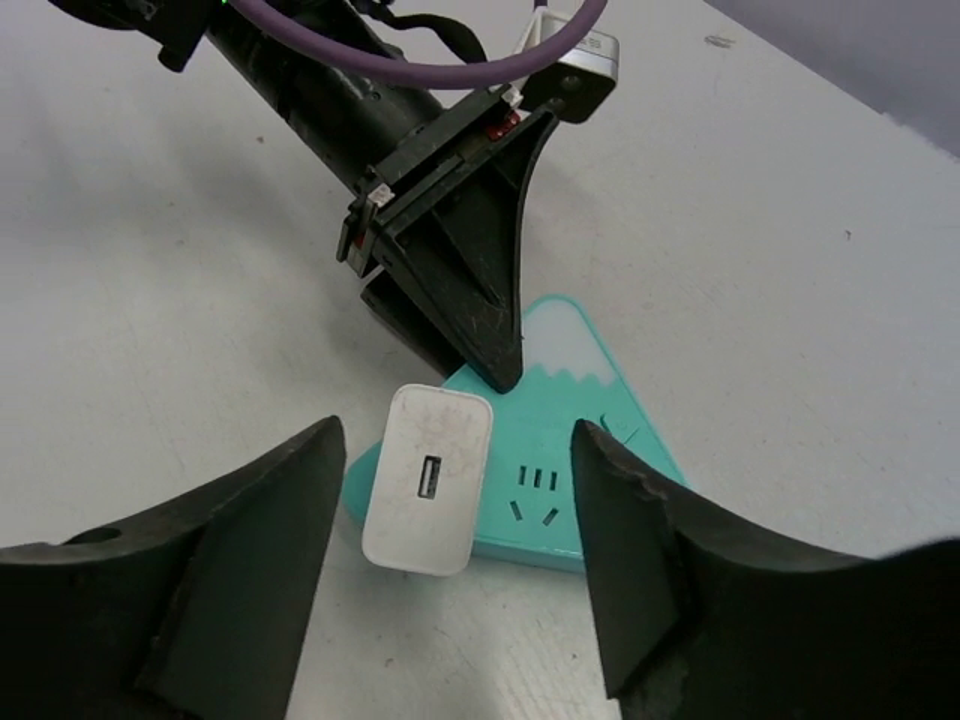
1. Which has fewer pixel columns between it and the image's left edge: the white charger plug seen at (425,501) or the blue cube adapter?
The white charger plug
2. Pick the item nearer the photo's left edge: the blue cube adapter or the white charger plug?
The white charger plug
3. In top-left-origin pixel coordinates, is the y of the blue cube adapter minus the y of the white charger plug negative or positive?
Negative
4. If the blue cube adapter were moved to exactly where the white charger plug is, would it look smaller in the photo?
No
